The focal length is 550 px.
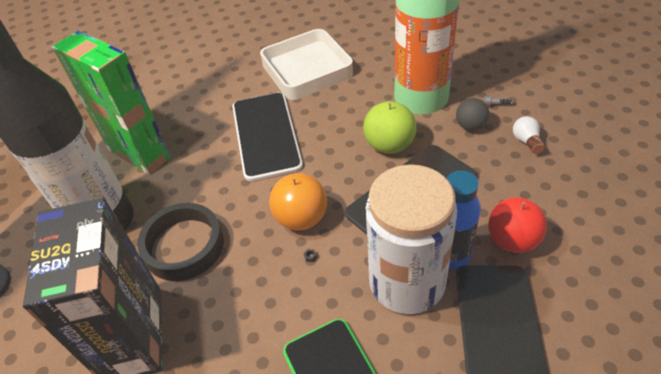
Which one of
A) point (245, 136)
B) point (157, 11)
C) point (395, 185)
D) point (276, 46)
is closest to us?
point (395, 185)

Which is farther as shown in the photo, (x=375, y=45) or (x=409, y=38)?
(x=375, y=45)

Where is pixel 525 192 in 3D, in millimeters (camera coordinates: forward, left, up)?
(651, -232, -7)

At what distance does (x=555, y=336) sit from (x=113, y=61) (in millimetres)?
542

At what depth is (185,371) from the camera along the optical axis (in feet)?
1.769

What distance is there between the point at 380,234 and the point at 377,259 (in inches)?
1.71

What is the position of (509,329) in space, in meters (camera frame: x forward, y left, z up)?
(0.533, -0.174, -0.139)

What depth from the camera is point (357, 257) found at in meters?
0.610

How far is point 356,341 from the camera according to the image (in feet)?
1.763

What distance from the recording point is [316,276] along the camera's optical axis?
0.598 metres

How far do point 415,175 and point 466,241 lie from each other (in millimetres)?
112

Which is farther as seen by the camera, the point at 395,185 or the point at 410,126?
the point at 410,126

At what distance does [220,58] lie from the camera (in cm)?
87.6

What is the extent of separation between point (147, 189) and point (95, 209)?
232 mm

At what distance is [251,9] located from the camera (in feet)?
3.161

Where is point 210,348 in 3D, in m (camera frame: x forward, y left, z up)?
(0.553, 0.121, -0.163)

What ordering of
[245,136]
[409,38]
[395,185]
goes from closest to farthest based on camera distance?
[395,185], [409,38], [245,136]

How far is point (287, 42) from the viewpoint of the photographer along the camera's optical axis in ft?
2.801

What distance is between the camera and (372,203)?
0.471m

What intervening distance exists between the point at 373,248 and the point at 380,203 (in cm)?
5.3

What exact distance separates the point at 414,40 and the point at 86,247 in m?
0.439

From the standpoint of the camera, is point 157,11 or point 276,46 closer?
point 276,46

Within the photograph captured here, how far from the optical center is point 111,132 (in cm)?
69.8
